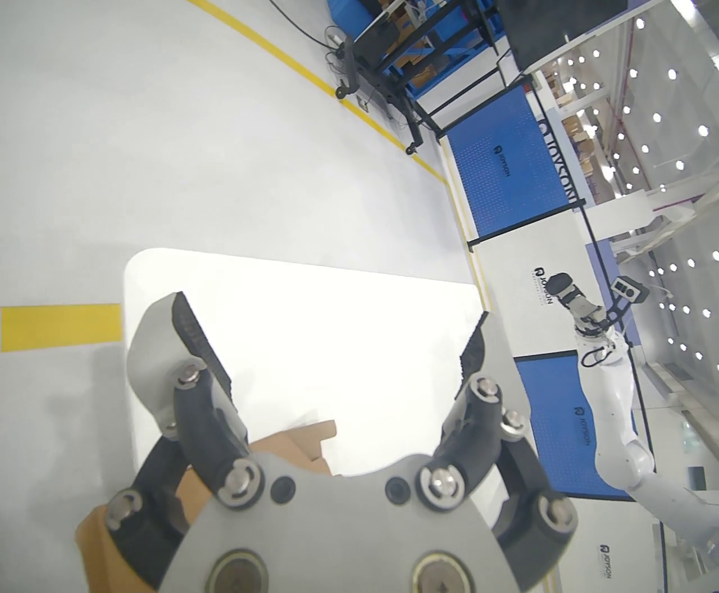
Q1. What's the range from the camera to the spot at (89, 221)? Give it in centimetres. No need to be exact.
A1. 67 centimeters.

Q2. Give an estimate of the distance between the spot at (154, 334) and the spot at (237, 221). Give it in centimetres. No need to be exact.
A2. 104 centimeters.

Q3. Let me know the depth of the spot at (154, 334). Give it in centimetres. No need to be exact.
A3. 9 centimeters.

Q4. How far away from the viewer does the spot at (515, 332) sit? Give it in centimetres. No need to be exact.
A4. 302 centimeters.

